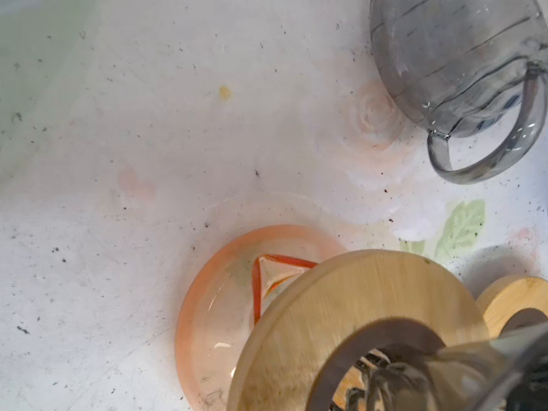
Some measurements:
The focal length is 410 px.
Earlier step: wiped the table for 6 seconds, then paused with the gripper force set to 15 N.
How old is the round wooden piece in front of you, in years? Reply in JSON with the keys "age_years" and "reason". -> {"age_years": null, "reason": "The age of the wooden piece can't be told from the photo."}
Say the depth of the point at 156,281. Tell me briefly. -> 20.0 centimetres.
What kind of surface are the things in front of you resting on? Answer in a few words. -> A pale surface with faded floral patterns
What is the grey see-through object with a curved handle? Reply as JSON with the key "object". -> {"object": "jug"}
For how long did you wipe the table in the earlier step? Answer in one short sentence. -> I wiped the table for 6 seconds.
